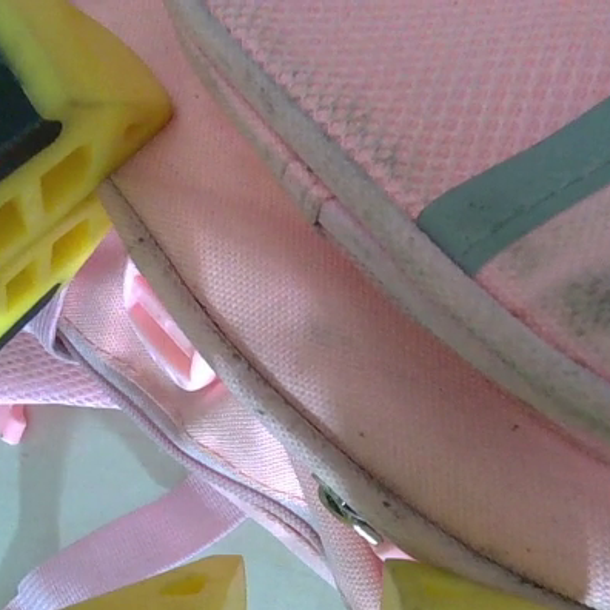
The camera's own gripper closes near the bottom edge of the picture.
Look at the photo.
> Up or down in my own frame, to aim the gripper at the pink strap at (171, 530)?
down
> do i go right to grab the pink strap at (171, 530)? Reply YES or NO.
NO
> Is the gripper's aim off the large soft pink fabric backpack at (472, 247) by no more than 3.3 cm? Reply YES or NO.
NO
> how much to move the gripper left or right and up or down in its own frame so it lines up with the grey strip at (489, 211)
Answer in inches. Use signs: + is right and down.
[0.9, -2.2]
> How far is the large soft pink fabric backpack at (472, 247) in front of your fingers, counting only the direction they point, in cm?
0.6
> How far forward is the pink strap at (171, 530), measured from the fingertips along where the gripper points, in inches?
3.6
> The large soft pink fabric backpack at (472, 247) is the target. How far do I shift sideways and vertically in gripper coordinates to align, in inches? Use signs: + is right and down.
[0.8, -2.0]
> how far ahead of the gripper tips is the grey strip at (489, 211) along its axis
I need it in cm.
0.9
